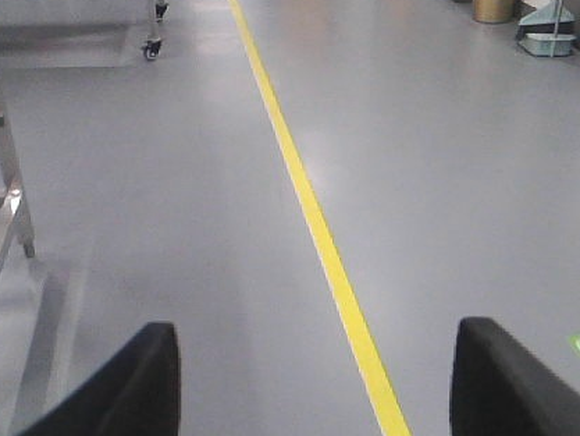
Operator: Depth of the spot at (x=39, y=365) from the viewer?
(A) 3.22 meters (B) 1.56 meters
Robot: B
Operator: which is nearer, the spot at (x=545, y=49) or the spot at (x=199, y=322)
(A) the spot at (x=199, y=322) (B) the spot at (x=545, y=49)
Robot: A
Operator: Let me check the distance from the spot at (x=199, y=322) to the spot at (x=545, y=49).
(A) 2.65 meters (B) 0.58 meters (C) 1.24 meters
Robot: A
